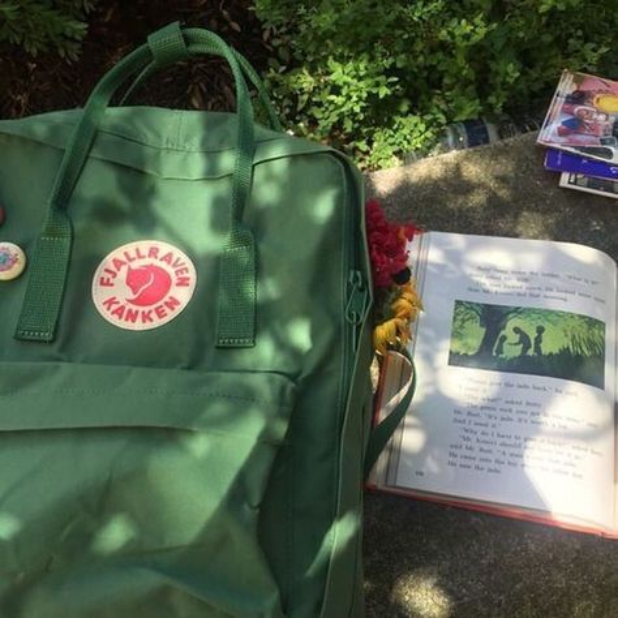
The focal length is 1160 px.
Need depth of the backpack carry handle at <76, 161> from the camera. Roughly is fine.
approx. 764 mm

Guess how far the yellow flower at <398, 320> is from the lens. Roughly is fine.
approx. 801 mm

What's the depth of the red flower at <386, 244> in this frame? Roughly is fine.
approx. 810 mm

